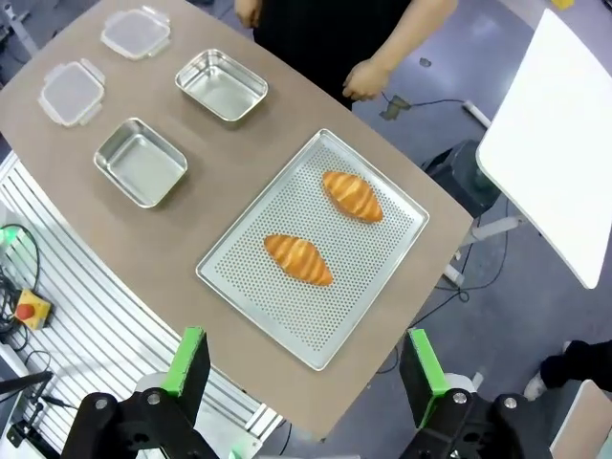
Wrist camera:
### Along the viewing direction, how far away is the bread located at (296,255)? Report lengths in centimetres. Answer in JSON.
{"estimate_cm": 62.2}

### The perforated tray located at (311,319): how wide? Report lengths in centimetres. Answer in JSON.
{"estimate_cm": 40.4}

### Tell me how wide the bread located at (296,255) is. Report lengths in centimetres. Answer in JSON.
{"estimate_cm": 7.0}

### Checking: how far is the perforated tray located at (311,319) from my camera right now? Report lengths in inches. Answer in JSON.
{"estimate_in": 25.6}

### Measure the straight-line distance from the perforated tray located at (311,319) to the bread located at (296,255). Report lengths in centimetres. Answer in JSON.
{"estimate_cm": 13.1}

